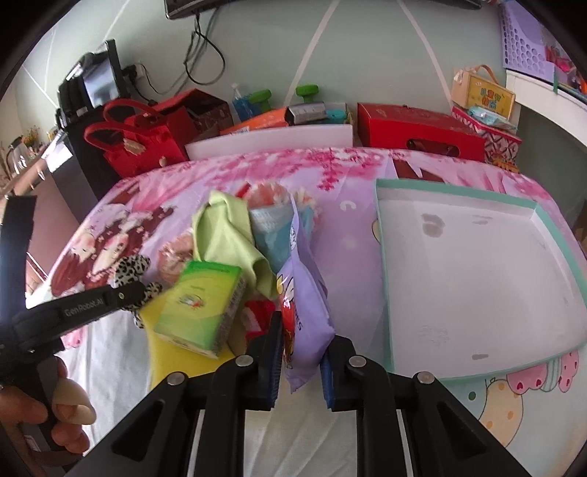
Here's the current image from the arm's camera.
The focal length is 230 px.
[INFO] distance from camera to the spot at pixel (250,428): 12 centimetres.
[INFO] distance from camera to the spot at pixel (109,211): 35 centimetres.
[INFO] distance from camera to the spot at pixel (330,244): 23 centimetres.
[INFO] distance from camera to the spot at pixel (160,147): 45 centimetres.
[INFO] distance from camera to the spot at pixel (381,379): 6 centimetres.
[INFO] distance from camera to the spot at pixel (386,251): 21 centimetres.
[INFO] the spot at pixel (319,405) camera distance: 13 centimetres.
